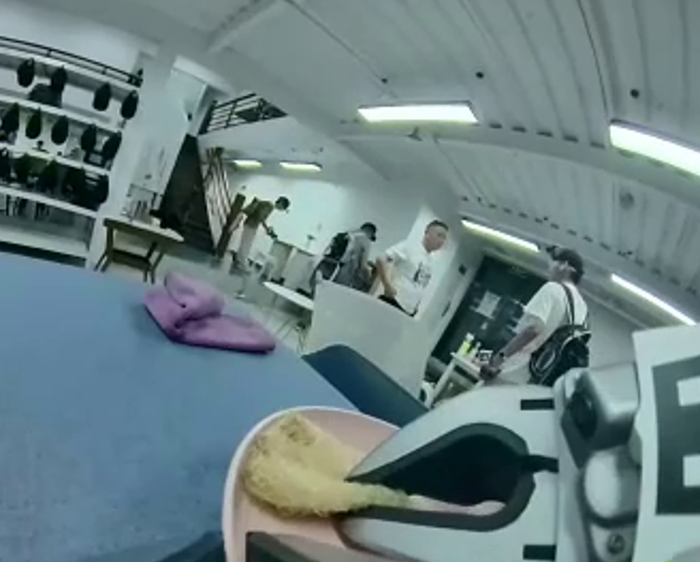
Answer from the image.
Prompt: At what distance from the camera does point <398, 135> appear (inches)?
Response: Roughly 136.9 inches

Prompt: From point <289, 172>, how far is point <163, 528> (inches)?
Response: Roughly 201.9 inches

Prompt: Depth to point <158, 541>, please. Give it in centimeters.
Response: Roughly 8.4 centimeters

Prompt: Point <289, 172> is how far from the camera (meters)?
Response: Roughly 4.862 meters

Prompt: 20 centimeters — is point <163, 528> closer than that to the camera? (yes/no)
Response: Yes

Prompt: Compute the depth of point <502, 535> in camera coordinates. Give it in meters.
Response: Roughly 0.106 meters

